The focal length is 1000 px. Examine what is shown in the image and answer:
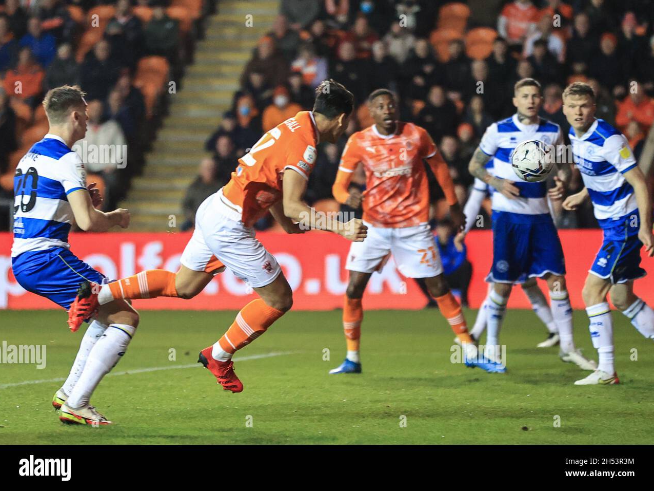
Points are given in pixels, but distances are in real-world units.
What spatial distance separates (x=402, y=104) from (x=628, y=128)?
3.24 m

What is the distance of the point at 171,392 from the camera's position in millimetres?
7242

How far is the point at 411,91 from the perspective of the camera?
48.6ft

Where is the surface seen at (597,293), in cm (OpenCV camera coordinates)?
(202, 36, 745)

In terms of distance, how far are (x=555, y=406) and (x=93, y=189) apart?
3331 millimetres

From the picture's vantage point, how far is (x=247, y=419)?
609cm

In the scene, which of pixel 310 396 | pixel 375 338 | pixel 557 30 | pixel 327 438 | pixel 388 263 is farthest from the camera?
pixel 557 30

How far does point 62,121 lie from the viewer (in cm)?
593

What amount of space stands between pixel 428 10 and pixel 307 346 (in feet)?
25.7

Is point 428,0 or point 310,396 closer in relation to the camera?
point 310,396

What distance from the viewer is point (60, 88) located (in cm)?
599

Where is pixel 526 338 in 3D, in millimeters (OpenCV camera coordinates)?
(2105, 985, 10532)

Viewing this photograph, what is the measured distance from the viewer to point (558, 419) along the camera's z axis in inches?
240

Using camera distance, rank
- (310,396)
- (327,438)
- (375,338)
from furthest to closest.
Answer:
1. (375,338)
2. (310,396)
3. (327,438)

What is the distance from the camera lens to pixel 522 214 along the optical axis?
27.4 ft

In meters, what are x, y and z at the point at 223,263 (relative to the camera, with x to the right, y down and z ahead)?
(-0.67, 0.12, 6.45)

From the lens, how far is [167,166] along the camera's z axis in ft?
56.1

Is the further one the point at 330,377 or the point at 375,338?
the point at 375,338

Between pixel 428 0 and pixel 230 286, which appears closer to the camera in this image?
pixel 230 286

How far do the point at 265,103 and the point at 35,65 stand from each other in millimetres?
4419

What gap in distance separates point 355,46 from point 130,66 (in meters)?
3.93

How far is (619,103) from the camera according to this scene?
47.2 ft

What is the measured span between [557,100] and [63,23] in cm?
905
